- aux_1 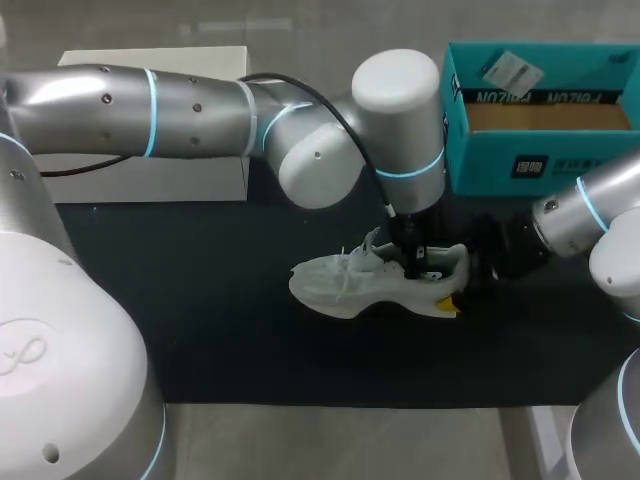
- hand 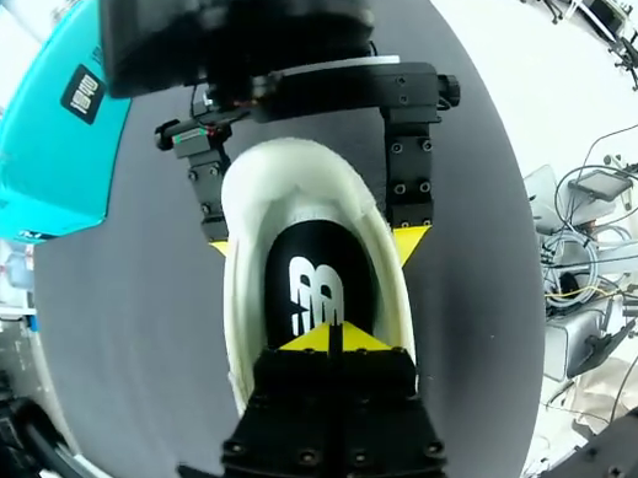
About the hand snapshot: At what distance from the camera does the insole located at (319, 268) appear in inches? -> 5.3
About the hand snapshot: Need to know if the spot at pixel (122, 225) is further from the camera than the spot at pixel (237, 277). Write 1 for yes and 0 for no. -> 1
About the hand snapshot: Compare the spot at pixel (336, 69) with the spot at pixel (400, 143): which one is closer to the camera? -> spot at pixel (336, 69)
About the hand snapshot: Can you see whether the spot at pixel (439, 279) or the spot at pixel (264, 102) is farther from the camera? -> spot at pixel (439, 279)
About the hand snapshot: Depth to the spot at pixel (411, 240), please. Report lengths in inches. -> 4.9
